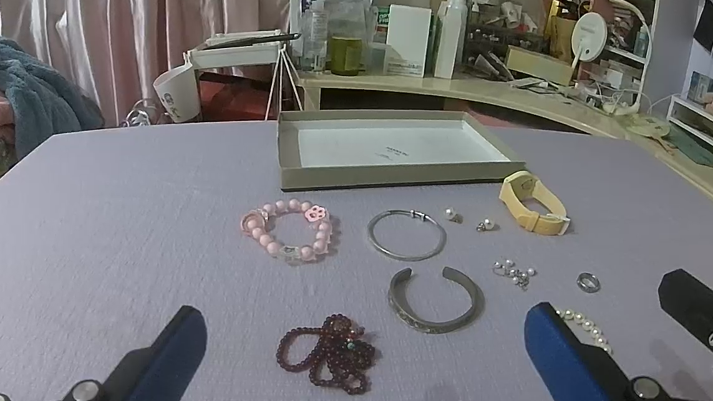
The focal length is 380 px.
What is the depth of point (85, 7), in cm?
84.2
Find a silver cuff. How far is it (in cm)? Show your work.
Pixel: (412, 214)
Endpoints: (367, 235), (446, 235)
Span in the image = 446 - 367 = 79 px
Physical span ≈ 7.4 cm
Depth = focal length × physical span / span in the image = 380 × 7.4 / 79 = 35.6 cm
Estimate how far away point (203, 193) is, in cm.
38.6
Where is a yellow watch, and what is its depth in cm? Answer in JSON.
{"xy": [519, 186], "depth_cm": 39.6}
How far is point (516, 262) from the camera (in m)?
0.322
